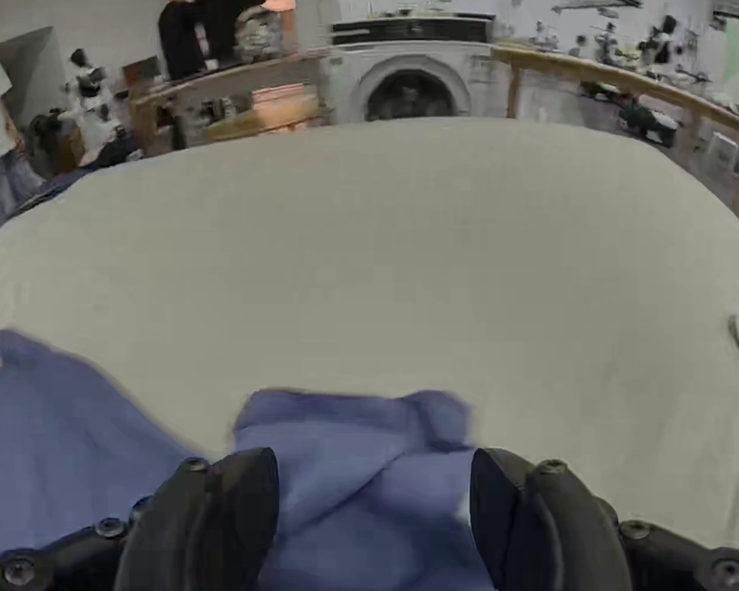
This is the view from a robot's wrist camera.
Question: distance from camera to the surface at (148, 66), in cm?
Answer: Relative to the camera, the surface at (148, 66) sits at a depth of 364.5 cm.

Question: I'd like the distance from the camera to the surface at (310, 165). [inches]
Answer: From where the picture was taken, the surface at (310, 165) is about 21.3 in away.

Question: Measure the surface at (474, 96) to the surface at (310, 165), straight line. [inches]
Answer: Taking depth into account, the surface at (474, 96) and the surface at (310, 165) are 34.8 in apart.

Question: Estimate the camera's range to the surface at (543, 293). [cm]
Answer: Measured from the camera, the surface at (543, 293) is 27.3 cm away.

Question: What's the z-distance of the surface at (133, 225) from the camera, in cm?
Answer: The surface at (133, 225) is at a depth of 46.5 cm.

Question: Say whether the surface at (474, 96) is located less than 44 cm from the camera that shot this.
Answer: no

